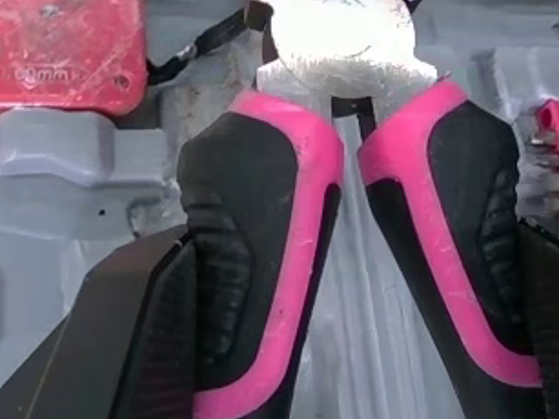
### Is the point at (204, 104) farther from the camera than the point at (335, 28), or is it the other way around?
The point at (204, 104).

### Determine whether the point at (173, 75) is located at a distance greater than 20 inches from the camera.
No.

### What's the range from the camera to the point at (297, 106)?
4.0 inches.

